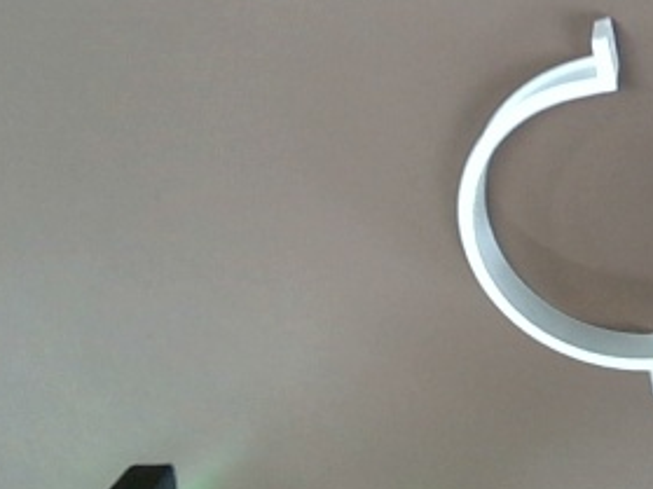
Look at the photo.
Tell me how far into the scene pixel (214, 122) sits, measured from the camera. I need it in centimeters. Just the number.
50.4
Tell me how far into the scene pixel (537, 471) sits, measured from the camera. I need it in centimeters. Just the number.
54.6
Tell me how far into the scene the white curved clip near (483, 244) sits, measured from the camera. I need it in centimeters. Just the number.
46.0
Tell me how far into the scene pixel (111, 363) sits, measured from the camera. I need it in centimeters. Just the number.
63.2
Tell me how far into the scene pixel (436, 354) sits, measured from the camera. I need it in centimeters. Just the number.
52.8
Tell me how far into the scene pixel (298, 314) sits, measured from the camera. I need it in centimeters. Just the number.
55.1
